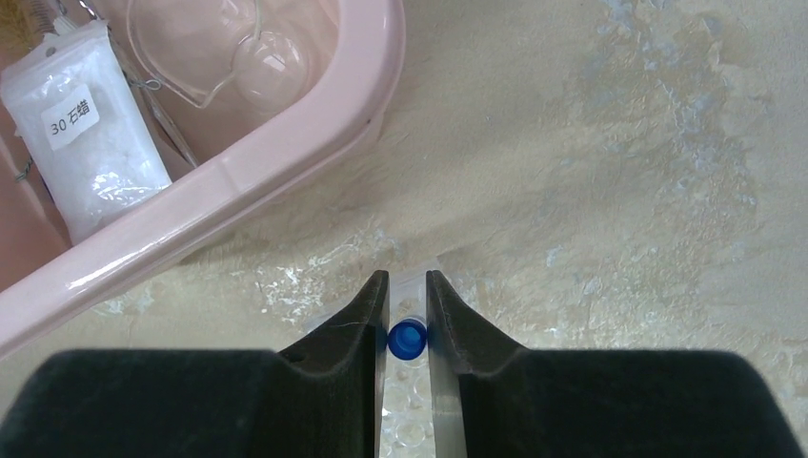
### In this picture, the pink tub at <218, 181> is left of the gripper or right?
left

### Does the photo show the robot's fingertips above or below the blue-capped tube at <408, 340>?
Above.

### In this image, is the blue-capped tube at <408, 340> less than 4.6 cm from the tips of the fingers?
Yes.

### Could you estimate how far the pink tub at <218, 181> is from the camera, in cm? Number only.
9.3

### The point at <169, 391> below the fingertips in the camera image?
Yes.

